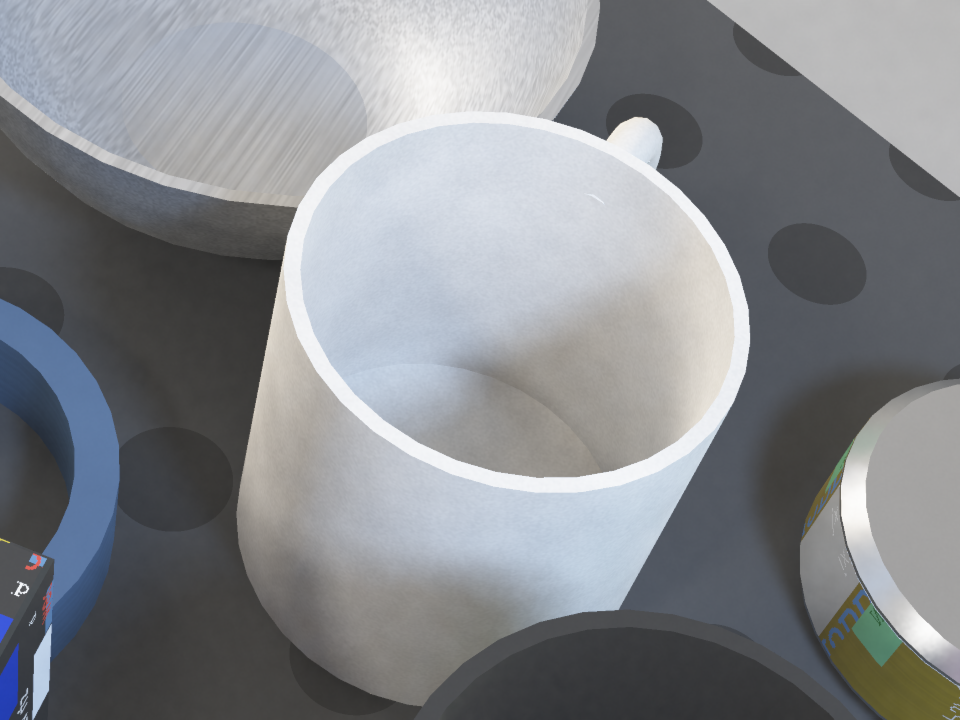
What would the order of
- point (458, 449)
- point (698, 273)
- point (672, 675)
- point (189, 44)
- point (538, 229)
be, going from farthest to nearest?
1. point (189, 44)
2. point (458, 449)
3. point (538, 229)
4. point (698, 273)
5. point (672, 675)

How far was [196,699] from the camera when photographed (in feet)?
1.245

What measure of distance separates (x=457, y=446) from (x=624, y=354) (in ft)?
0.153

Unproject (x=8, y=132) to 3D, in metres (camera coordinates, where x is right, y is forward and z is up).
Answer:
(-0.101, 0.400, 0.049)

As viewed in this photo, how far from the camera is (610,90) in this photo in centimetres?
50.6

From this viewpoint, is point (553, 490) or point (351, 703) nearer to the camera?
point (553, 490)

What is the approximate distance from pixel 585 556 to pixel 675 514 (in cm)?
8.8

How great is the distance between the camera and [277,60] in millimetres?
481

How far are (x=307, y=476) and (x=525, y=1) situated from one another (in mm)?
167

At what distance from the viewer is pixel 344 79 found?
48.2cm

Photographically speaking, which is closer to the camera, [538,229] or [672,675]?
[672,675]

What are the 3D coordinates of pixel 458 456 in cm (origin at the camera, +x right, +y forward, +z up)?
(-0.5, 42.2, -2.2)

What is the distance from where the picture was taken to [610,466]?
423 millimetres

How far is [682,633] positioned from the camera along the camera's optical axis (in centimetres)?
28.8

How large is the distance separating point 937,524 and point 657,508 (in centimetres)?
8.4

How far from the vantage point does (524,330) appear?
1.377 feet

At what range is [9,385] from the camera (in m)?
0.402

